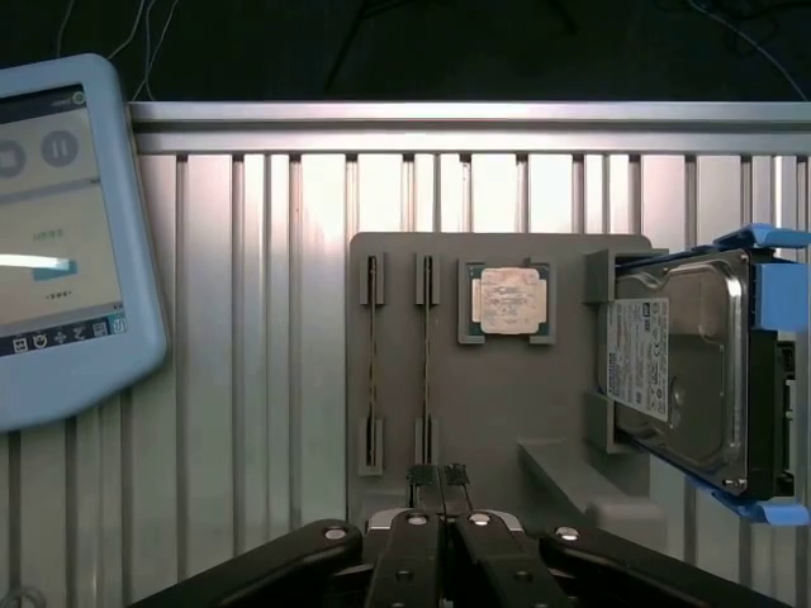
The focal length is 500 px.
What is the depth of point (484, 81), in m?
1.150
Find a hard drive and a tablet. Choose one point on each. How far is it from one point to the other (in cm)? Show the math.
Hard drive: pixel (678, 367), depth ≈ 23.5 cm
Tablet: pixel (63, 228), depth ≈ 31.6 cm
Difference in the image plane ≈ 35.7 cm
Depth difference = 31.6 - 23.5 = 8.1 cm
Straight-line distance = sqrt(difference in the image plane^2 + depth difference^2) = sqrt(35.7^2 + 8.1^2) = 36.6 cm
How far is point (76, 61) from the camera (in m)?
0.315
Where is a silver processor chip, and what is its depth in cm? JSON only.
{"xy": [510, 303], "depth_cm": 32.7}
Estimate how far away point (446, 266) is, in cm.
33.9
